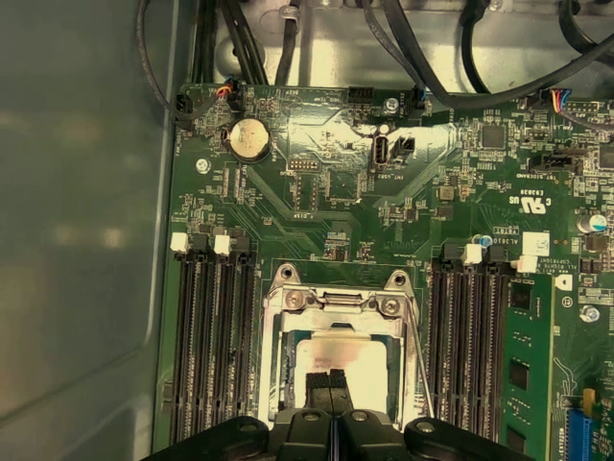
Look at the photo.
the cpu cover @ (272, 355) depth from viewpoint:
0.187 metres
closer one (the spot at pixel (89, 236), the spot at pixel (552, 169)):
the spot at pixel (89, 236)
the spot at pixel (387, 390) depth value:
0.178 metres
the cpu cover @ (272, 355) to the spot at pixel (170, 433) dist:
0.064 metres
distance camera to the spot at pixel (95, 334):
0.141 metres
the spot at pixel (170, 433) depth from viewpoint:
0.186 metres
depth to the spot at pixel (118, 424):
0.163 metres
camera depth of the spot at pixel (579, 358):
0.182 metres
